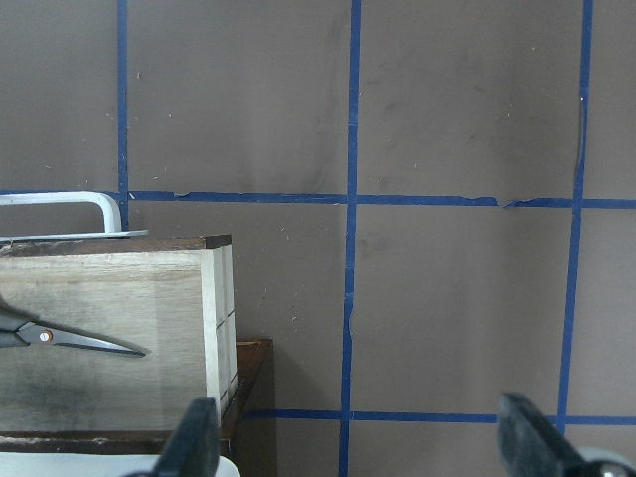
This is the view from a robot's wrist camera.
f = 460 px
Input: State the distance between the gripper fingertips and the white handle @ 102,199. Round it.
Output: 41cm
